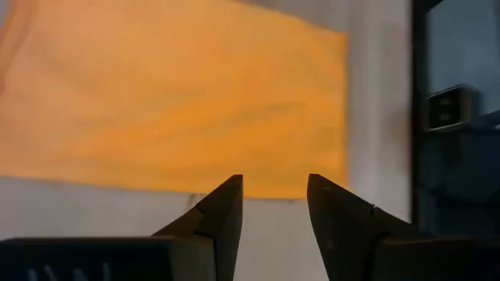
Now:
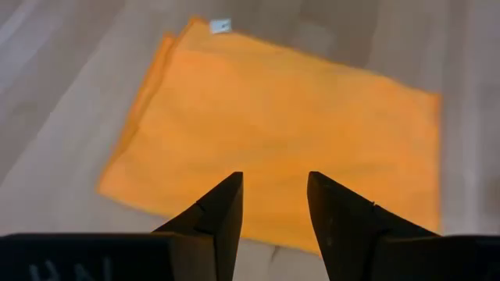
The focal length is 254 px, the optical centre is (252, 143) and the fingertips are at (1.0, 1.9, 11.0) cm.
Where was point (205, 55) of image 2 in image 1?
out of view
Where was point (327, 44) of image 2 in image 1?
out of view
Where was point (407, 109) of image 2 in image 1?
[316, 49]
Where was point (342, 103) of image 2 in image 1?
[251, 45]
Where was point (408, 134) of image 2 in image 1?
[316, 74]
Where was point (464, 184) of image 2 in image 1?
[368, 122]
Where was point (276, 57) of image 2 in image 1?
out of view
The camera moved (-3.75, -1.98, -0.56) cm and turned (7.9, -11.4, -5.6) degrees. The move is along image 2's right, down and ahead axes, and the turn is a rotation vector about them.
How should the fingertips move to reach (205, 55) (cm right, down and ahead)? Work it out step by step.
Same point in image 1: out of view, so can't triangulate
Estimated depth ≈ 27.0 cm
Right of the camera = (x - centre x) × depth / focal length = (205 - 252) × 27.0 / 254 = -5.0 cm
Down from the camera = (y - centre y) × depth / focal length = (55 - 143) × 27.0 / 254 = -9.4 cm
From the fingertips = (right, down, depth) - fingertips = (-5.0, -9.4, 27.0) - (1.0, 1.9, 11.0) = (-6.0, -11.3, 16.0) cm
Between the fingers? no
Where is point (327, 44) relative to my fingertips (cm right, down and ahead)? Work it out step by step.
Same point in image 1: out of view, so can't triangulate
Estimated depth ≈ 29.5 cm
Right of the camera = (x - centre x) × depth / focal length = (327 - 252) × 29.5 / 254 = 8.7 cm
Down from the camera = (y - centre y) × depth / focal length = (44 - 143) × 29.5 / 254 = -11.5 cm
From the fingertips = (right, down, depth) - fingertips = (8.7, -11.5, 29.5) - (1.0, 1.9, 11.0) = (7.7, -13.4, 18.5) cm
Between the fingers? no
